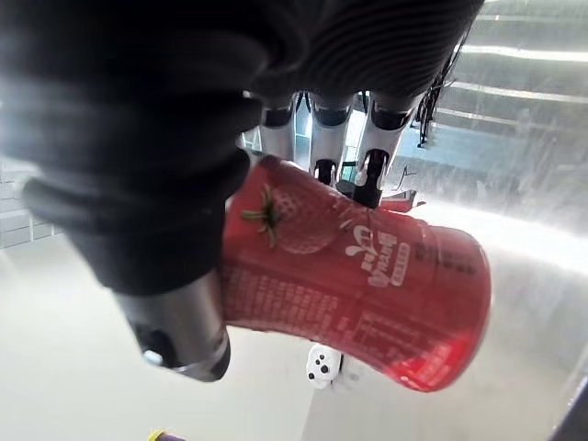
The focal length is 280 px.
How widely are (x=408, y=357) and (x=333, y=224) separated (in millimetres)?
53

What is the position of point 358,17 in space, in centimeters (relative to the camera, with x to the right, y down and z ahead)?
(1.6, -4.8, 6.2)

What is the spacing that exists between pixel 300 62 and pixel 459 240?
88 mm

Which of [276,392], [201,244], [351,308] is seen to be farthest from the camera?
[276,392]

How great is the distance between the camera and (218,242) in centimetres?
6.9

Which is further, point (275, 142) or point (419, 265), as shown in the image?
point (275, 142)

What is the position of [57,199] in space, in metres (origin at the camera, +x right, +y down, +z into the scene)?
(-0.042, -0.006, 0.051)

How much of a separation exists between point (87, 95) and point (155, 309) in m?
0.05

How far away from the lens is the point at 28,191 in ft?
0.17

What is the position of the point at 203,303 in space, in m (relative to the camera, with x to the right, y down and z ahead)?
(-0.022, 0.019, 0.073)

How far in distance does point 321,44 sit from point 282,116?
0.06m

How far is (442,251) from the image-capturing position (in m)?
0.10

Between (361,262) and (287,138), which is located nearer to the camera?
(361,262)

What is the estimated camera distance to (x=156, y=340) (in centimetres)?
7.1

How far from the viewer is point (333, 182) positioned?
0.537ft

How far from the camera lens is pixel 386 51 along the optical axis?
0.233 feet

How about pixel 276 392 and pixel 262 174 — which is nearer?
pixel 262 174

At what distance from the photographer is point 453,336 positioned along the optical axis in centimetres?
9.5

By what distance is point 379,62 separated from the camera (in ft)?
0.24

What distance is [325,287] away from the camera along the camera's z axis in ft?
0.30

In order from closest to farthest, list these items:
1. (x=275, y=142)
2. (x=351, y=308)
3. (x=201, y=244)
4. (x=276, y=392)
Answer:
(x=201, y=244) → (x=351, y=308) → (x=275, y=142) → (x=276, y=392)
